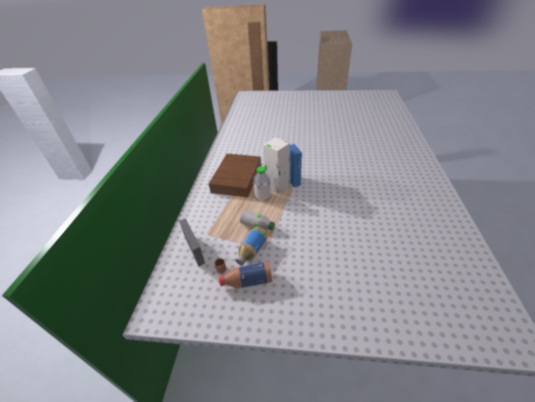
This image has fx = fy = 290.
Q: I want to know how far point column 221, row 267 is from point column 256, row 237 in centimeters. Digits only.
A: 14.1
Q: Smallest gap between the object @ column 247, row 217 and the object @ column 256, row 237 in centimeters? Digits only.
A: 2.0
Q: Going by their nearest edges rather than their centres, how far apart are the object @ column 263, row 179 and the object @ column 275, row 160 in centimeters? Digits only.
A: 1.8
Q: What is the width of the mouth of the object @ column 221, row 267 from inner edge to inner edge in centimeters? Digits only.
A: 3.0
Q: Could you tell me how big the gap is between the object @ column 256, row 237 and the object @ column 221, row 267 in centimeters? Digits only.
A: 3.1
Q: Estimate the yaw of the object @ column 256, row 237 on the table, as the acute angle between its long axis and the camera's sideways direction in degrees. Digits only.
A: 61
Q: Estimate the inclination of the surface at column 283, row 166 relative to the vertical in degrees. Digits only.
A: 0
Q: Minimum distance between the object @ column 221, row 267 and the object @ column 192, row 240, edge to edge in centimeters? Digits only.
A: 4.3
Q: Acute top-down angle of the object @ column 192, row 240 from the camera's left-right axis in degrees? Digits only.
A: 61
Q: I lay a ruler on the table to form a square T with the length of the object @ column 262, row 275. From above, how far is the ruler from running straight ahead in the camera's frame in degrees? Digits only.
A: 11
